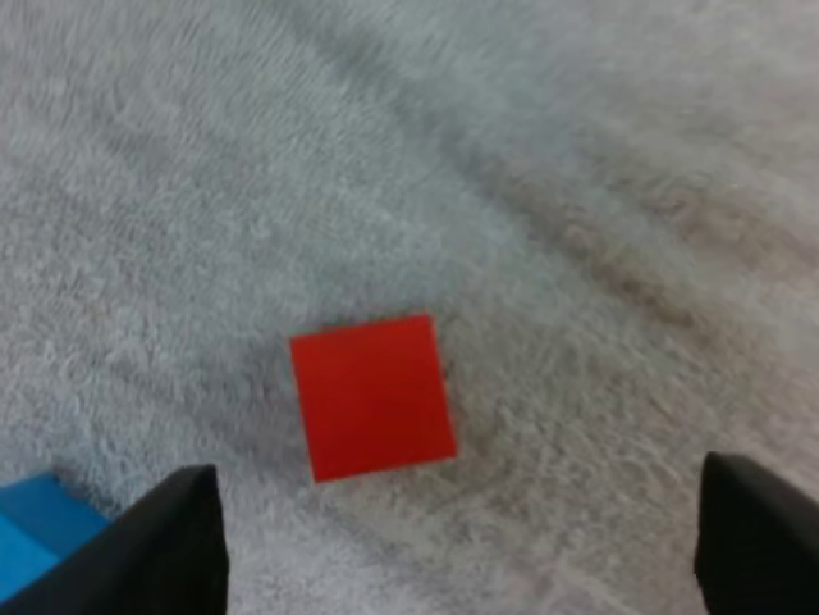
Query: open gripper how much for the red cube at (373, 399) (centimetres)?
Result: about 3.8cm
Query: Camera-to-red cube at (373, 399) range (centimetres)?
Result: about 20.5cm
